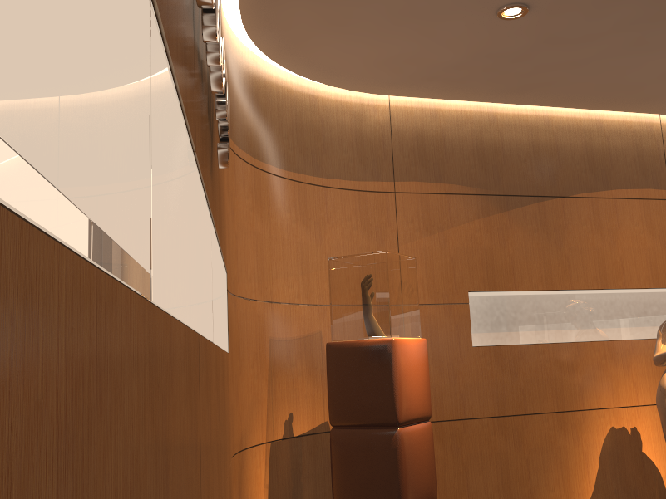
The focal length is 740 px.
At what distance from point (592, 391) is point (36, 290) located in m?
5.76

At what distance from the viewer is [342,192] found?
5242 millimetres

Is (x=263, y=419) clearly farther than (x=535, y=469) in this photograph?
No

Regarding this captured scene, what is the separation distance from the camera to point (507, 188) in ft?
18.7

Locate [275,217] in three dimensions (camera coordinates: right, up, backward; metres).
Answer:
(-0.37, 0.21, -4.73)

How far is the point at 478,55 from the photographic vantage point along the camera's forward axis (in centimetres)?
478

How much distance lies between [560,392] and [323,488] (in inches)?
79.0

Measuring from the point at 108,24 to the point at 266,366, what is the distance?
389cm

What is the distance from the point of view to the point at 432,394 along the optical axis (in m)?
5.26

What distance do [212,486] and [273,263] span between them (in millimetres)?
2735

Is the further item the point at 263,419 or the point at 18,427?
the point at 263,419

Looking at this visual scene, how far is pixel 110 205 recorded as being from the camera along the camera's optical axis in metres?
0.64

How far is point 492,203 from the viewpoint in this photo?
565 centimetres

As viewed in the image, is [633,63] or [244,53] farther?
[633,63]

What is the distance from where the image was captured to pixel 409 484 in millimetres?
4038

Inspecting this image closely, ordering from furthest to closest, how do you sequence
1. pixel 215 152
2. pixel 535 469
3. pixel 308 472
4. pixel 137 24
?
pixel 535 469
pixel 308 472
pixel 215 152
pixel 137 24

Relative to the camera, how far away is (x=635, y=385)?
5756 mm

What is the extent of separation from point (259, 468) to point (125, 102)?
12.3 ft

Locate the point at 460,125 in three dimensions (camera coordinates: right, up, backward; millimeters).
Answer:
(984, 959, -5680)

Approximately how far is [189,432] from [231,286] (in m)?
2.66

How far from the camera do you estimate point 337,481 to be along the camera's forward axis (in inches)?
164

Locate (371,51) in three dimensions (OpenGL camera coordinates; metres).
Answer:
(0.24, 1.25, -4.65)

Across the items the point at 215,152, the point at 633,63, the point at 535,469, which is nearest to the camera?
the point at 215,152
